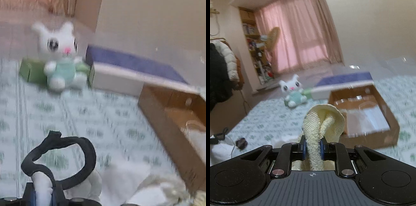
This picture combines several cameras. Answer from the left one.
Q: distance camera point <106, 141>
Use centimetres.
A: 47.5 cm.
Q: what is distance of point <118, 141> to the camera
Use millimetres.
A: 489 mm.
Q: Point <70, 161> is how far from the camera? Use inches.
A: 15.4 in.
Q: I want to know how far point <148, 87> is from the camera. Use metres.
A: 0.658 m.
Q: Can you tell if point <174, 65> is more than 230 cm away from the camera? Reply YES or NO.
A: NO.
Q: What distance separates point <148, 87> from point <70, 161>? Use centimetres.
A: 35.3 cm.
